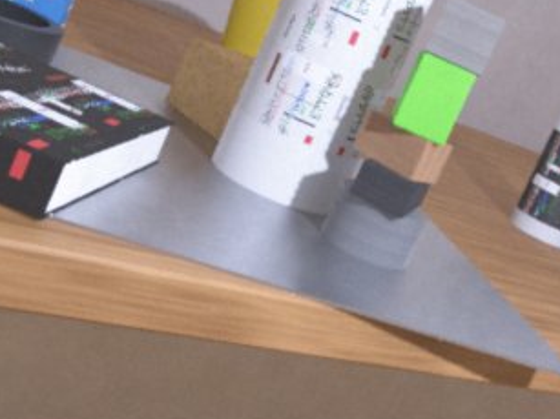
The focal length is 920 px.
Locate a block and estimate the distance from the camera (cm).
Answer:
[466,37], 50.1 cm

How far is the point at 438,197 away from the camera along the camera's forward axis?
32.34 inches

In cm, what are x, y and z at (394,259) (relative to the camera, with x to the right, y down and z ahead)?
(6.7, 2.9, 53.0)

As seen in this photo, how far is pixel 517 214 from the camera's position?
852mm

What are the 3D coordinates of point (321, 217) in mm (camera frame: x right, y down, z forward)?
(27, 5, 578)

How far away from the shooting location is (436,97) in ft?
1.656

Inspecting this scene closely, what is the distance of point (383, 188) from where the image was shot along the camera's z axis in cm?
51.2

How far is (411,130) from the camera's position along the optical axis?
1.674ft

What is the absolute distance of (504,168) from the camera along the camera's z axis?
124.0 cm

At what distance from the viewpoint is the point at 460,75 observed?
1.642ft

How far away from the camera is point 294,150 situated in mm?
561
